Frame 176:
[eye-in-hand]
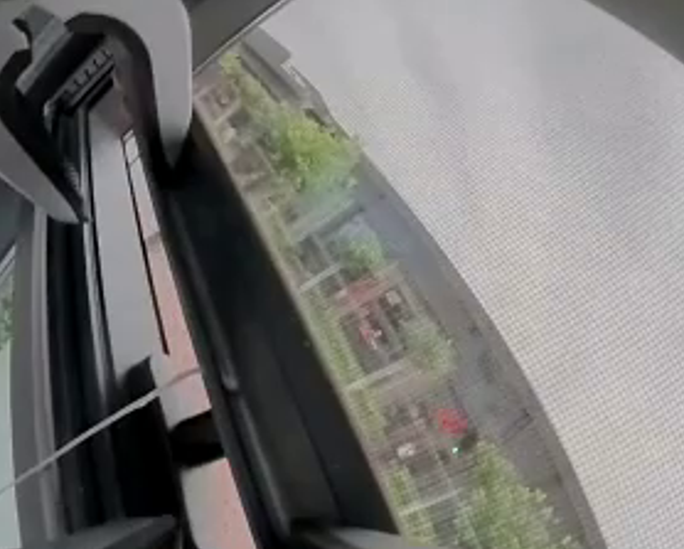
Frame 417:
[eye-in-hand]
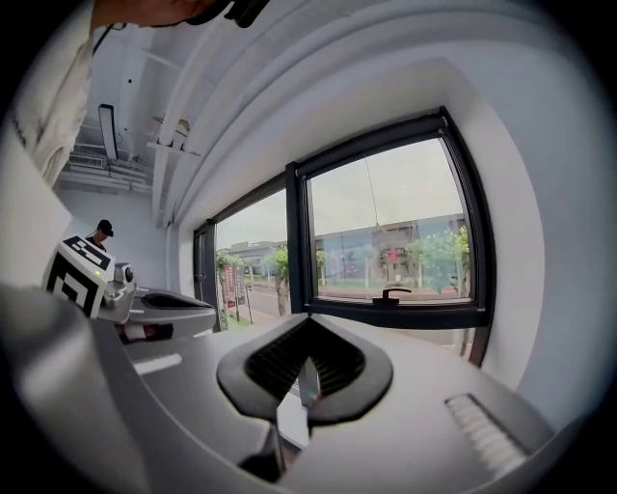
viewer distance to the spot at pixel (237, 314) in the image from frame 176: 4.5 in
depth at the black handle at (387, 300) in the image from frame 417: 22.3 in
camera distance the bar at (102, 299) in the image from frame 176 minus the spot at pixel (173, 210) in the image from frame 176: 2.9 in
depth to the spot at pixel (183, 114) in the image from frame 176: 5.6 in
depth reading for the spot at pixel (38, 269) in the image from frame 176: 8.2 in
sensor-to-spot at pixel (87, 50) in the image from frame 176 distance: 12.4 in
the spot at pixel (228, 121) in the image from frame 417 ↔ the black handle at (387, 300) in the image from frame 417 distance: 50.8 in
